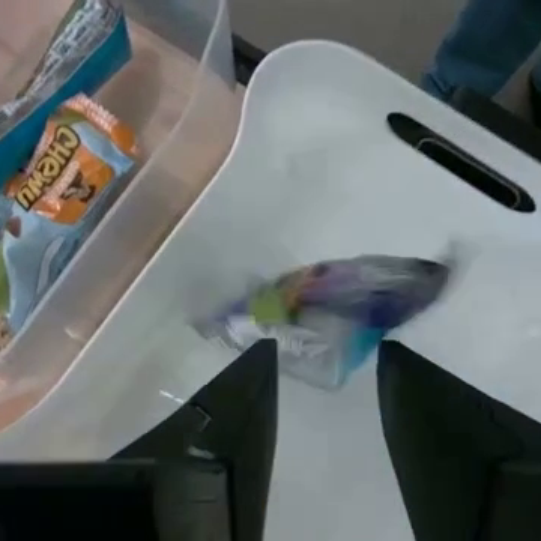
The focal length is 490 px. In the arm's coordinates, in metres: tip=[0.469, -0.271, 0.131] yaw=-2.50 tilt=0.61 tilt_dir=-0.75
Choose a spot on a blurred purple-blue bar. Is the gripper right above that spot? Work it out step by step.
Blurred purple-blue bar: pixel (332, 307)
Going straight down, the gripper lands at: (337, 378)
Offset right in the image ≈ -0.001 m
Offset up in the image ≈ 0.027 m
Image right, in the arm's axes = (cos(yaw), sin(yaw)) = (cos(-2.50), sin(-2.50)) = (-0.801, -0.598)
Image up, in the arm's axes = (-sin(yaw), cos(yaw)) = (0.598, -0.801)
Move = offset right × image right + offset up × image up = -0.001 × (-0.801, -0.598) + 0.027 × (0.598, -0.801) = (0.017, -0.021) m
New position = tip + move = (0.469, -0.271) + (0.017, -0.021) = (0.486, -0.292) m
Length of the move = √(0.017² + (-0.021)²) = 0.027 m
Lined up (within 0.02 m)? 0.027 ≥ 0.02, so no
